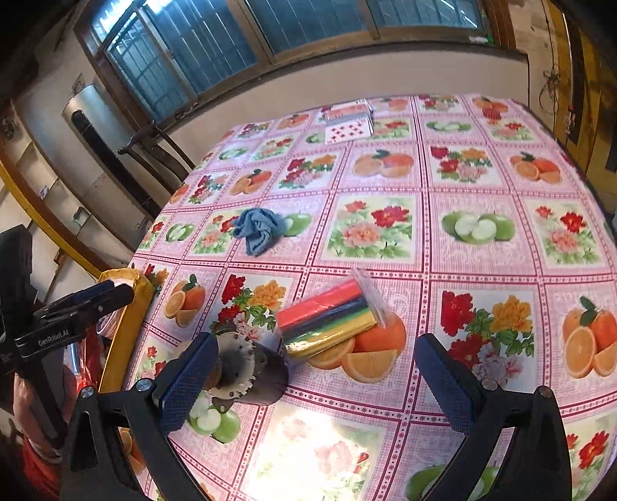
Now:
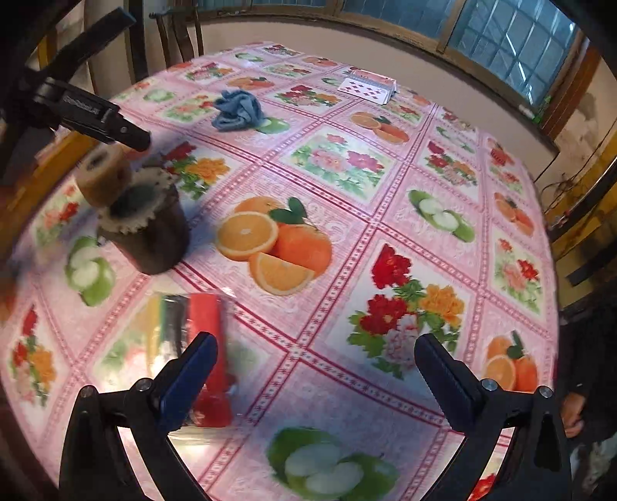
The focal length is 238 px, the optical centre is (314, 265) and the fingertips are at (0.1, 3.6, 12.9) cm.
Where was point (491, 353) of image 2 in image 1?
[566, 333]
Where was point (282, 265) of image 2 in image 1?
[369, 356]
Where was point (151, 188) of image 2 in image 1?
[238, 351]
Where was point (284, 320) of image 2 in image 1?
[388, 399]
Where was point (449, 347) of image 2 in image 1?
[527, 352]
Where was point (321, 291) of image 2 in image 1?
[407, 363]
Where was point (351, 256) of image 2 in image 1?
[420, 320]
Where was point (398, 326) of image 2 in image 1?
[479, 359]
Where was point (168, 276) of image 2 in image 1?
[283, 401]
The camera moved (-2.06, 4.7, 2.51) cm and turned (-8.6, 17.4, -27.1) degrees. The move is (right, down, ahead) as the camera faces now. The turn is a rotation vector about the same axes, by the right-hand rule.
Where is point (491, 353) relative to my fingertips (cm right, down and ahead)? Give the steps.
Same point in image 1: (566, 333)
Lens distortion: too large to triangulate
Estimated depth ≈ 15.1 cm
Right of the camera ≈ 15.1 cm
Down from the camera ≈ 7.5 cm
Offset = (right, down, depth) − fingertips = (15.1, 7.5, 15.1) − (0.1, 3.6, 12.9) = (15.0, 3.9, 2.2) cm
Would the fingertips close on that exact spot? no
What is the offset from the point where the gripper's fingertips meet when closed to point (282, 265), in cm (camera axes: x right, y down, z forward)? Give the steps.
Same point in image 1: (369, 356)
Lens distortion: too large to triangulate
Estimated depth ≈ 16.8 cm
Right of the camera = (x − centre x) × depth ÷ focal length = (282 − 314) × 16.8 ÷ 238 = -2.3 cm
Down from the camera = (y − centre y) × depth ÷ focal length = (265 − 265) × 16.8 ÷ 238 = 0.0 cm
Offset = (right, down, depth) − fingertips = (-2.3, 0.0, 16.8) − (0.1, 3.6, 12.9) = (-2.4, -3.6, 3.9) cm
Would the fingertips close on that exact spot? no
